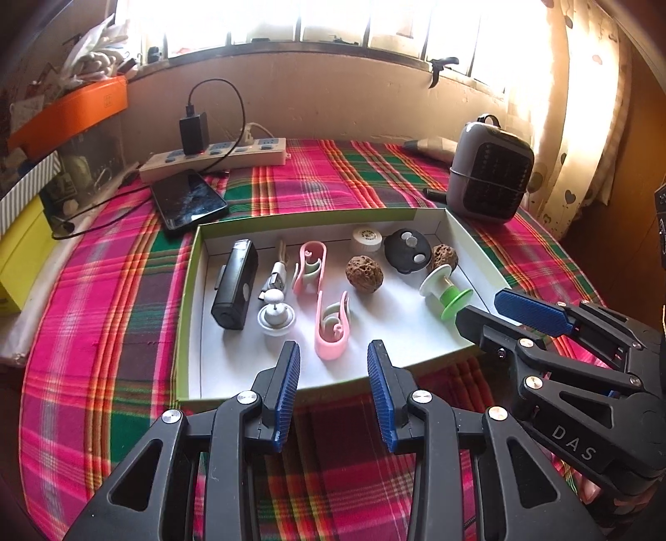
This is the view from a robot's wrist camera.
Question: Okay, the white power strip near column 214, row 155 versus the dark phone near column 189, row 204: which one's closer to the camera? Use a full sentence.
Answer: In this photo, of the white power strip near column 214, row 155 and the dark phone near column 189, row 204, the one closer to the camera is the dark phone.

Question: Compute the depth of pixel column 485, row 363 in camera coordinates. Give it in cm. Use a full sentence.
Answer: Pixel column 485, row 363 appears at a camera distance of 17 centimeters.

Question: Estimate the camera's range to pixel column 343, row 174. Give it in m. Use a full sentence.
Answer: Pixel column 343, row 174 appears at a camera distance of 0.36 meters.

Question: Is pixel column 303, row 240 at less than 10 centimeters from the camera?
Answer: No

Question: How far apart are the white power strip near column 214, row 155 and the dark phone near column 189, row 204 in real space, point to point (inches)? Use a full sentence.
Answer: From the white power strip near column 214, row 155 to the dark phone near column 189, row 204 it is 5 inches.

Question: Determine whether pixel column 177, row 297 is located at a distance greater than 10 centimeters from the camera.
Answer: Yes

